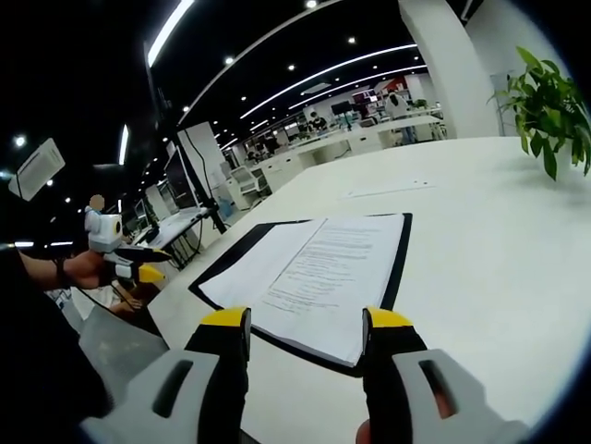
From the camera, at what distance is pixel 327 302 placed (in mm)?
249

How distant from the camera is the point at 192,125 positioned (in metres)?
4.056

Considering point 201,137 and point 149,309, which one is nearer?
point 149,309

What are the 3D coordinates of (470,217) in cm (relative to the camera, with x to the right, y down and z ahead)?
(31.0, -1.6, 26.2)

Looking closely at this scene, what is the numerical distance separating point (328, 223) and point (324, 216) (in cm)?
6.3

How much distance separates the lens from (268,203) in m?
0.862

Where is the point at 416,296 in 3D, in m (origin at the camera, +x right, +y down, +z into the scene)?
(0.143, 0.087, 0.203)

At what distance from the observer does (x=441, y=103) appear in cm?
180.3

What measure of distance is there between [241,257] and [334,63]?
5.385 meters

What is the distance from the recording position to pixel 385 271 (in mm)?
254

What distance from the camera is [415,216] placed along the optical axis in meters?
0.346

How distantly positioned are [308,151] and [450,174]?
262.3 cm

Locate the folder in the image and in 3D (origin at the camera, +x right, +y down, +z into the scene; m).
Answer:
(232,260), at (-0.190, 0.091, 0.499)

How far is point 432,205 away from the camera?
1.143 feet

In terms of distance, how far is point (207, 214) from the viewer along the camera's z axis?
0.646 m

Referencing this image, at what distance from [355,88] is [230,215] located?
5.612m

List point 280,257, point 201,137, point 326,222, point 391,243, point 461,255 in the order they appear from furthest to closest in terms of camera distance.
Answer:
point 201,137 > point 326,222 > point 280,257 > point 391,243 > point 461,255

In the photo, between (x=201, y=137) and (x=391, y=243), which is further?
(x=201, y=137)
